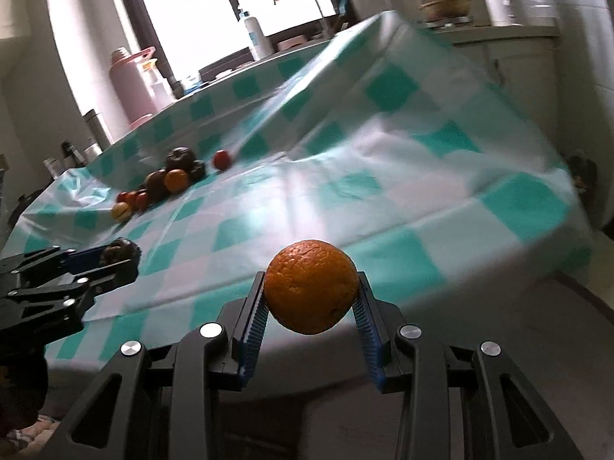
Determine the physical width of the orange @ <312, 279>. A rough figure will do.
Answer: I'd estimate 0.04m.
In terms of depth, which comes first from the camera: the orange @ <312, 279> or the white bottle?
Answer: Looks like the orange.
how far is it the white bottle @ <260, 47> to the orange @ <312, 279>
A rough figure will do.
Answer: Best guess: 1.22m.
